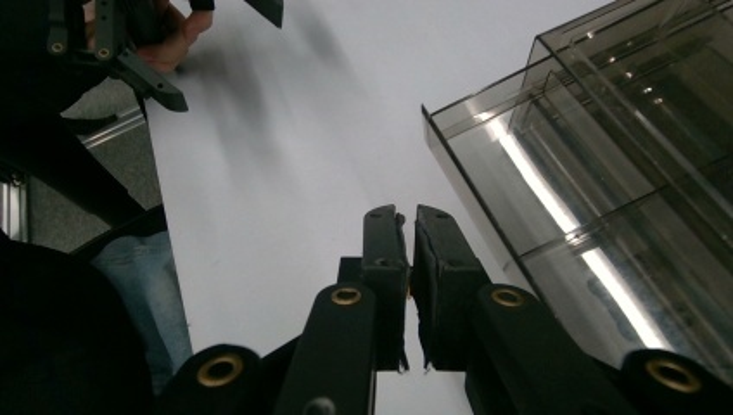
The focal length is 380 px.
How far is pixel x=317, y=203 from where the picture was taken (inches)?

11 inches

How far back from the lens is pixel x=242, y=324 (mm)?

254 millimeters

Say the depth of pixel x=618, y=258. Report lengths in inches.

9 inches

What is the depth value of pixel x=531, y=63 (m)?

0.18 meters

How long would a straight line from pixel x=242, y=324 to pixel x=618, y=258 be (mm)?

240 millimeters

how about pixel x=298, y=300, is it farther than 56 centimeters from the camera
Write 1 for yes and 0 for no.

0

